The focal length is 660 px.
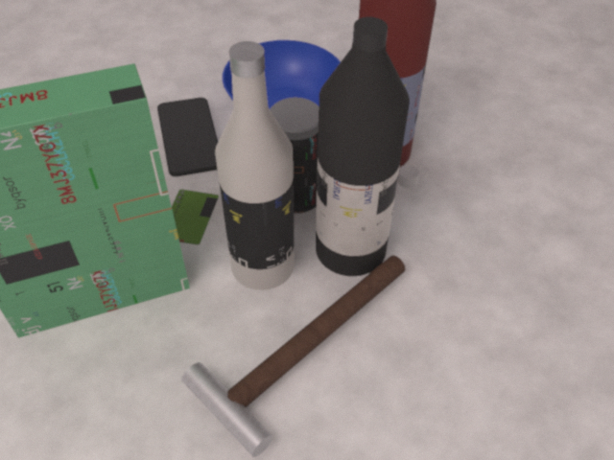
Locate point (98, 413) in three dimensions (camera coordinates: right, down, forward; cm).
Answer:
(-21.0, 18.5, 67.3)

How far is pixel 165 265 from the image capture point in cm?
72.6

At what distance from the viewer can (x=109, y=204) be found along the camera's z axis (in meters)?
0.633

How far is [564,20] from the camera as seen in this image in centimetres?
114.8

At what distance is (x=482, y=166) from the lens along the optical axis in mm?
908

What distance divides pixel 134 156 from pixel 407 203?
1.275ft

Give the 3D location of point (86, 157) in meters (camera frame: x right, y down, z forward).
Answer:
(-0.192, -0.063, 0.583)

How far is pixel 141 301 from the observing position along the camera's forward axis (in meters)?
0.757

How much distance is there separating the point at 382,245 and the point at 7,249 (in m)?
0.392

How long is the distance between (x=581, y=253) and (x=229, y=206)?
1.461ft

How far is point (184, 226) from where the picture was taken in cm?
83.2

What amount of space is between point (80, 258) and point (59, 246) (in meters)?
0.028

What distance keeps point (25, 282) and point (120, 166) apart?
0.559 feet

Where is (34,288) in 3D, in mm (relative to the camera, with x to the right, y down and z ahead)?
(-277, 60, 681)

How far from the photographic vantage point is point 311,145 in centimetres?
75.8

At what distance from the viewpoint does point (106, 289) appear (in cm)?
72.1

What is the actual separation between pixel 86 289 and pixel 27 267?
0.072 m

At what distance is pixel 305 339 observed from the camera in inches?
27.53
